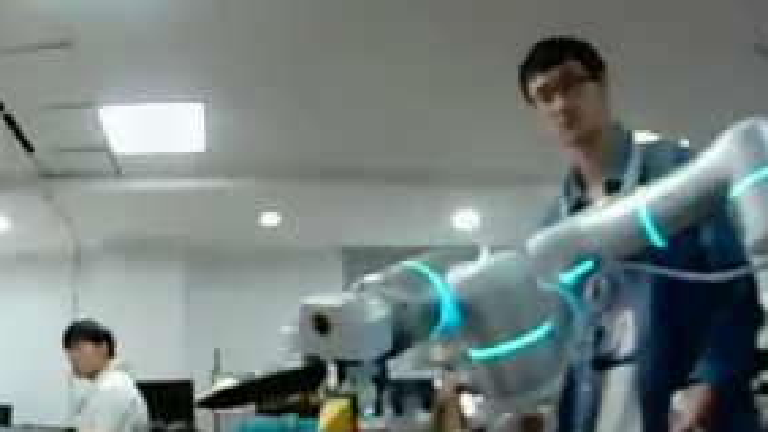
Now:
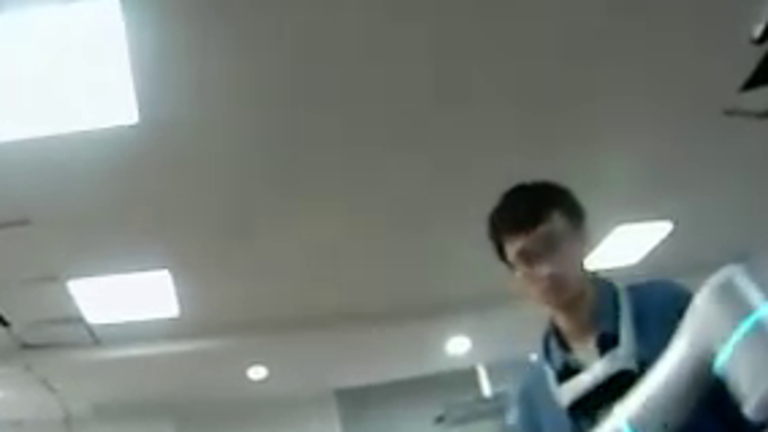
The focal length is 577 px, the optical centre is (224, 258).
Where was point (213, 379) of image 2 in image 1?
[226, 221]
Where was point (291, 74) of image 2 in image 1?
out of view
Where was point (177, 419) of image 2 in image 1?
[186, 260]
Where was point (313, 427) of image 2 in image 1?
[315, 282]
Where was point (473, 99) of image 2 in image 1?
out of view
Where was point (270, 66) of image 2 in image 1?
out of view
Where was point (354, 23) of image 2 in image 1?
out of view
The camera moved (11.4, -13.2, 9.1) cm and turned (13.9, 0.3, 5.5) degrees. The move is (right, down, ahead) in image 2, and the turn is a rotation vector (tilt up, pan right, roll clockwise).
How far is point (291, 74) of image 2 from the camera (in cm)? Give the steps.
In image 1: out of view, so can't triangulate
Depth ≈ 202.3 cm
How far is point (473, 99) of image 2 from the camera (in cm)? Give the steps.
In image 1: out of view, so can't triangulate
Depth ≈ 222.4 cm
